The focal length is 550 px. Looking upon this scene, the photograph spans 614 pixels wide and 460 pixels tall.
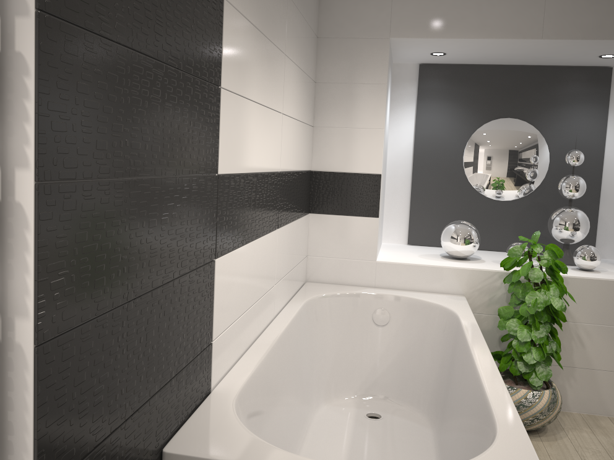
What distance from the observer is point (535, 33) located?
3.20 meters

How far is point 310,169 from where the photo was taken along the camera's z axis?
3.49 metres

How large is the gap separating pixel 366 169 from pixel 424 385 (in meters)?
1.35

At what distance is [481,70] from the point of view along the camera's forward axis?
13.3 ft

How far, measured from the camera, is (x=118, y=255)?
1190mm

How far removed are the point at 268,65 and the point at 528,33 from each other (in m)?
1.80

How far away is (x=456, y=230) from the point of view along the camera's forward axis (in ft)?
12.0

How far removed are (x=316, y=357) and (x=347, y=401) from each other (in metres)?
0.36

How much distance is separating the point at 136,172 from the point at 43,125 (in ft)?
1.11

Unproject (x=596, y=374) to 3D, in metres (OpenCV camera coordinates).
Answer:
(1.76, 0.88, 3.37)

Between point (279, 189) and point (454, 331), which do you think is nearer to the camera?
point (279, 189)

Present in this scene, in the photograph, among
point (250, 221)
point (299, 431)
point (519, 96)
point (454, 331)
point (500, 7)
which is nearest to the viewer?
point (250, 221)

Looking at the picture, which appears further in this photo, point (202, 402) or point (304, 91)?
point (304, 91)

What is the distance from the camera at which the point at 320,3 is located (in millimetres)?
3400

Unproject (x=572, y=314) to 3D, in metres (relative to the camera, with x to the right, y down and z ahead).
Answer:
(1.61, 0.51, 3.35)

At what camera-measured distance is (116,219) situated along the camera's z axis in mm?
1167

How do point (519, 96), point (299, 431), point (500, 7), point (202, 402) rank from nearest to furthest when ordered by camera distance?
point (202, 402) → point (299, 431) → point (500, 7) → point (519, 96)

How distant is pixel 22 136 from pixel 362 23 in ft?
9.30

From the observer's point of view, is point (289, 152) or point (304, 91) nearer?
point (289, 152)

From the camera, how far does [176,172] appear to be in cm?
145

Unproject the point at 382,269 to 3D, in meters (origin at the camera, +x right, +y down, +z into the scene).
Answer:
(0.48, 0.26, 3.52)

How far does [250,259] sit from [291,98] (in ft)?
3.22

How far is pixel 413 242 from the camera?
4282 millimetres
